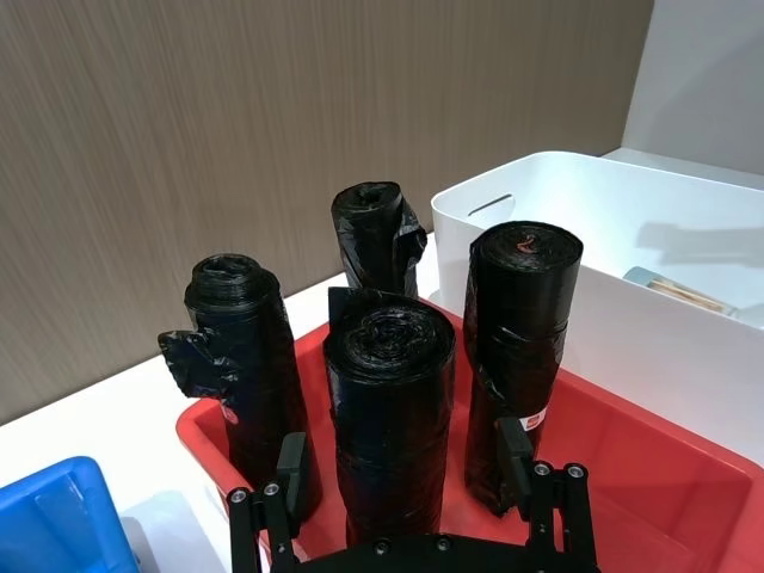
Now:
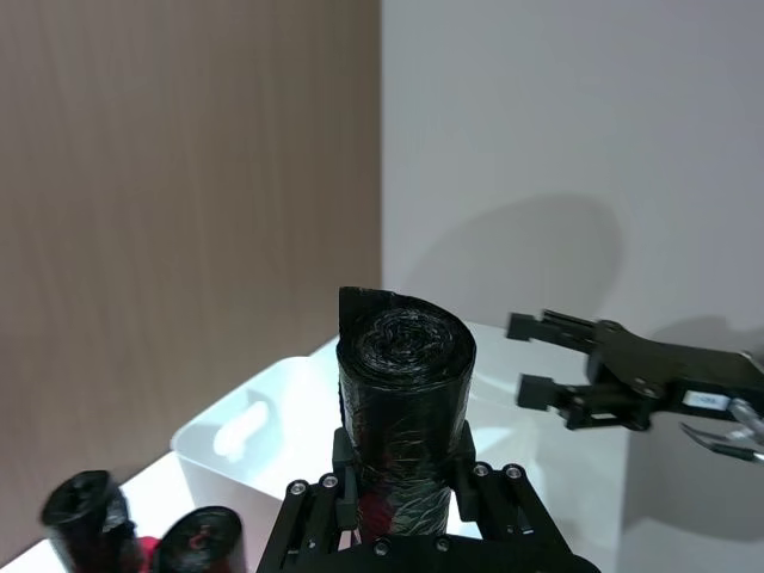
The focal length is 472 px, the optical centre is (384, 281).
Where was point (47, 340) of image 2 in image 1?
[306, 82]
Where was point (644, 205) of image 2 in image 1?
out of view
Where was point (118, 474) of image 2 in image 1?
hidden
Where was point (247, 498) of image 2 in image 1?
hidden
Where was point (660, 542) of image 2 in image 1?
out of view
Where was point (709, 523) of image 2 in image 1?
out of view
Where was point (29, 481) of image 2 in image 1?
[282, 231]
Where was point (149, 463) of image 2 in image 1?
hidden
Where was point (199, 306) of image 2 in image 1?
[444, 87]
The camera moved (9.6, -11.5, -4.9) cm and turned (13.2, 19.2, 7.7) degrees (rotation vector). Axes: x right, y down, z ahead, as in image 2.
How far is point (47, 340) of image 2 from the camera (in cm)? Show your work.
Same point in image 1: (306, 82)
Lens distortion: small
With the camera's turn undone = (306, 82) rotated by (-13.2, -19.2, -7.7) degrees = (117, 208)
Disparity in y = 208 - 340 = -132 px
Pixels from centre = 208 - 281 = -73 px
Depth = (focal length * move down - pixels from centre * move ahead) / disparity = (472 * (-11.5) - (-73) * (-4.9)) / (-132) = (-5428 - 357.7) / (-132) = -5785.7 / (-132) = 43.8 cm
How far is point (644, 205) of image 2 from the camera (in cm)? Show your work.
Same point in image 1: out of view, so can't triangulate
Estimated depth ~ 71.4 cm
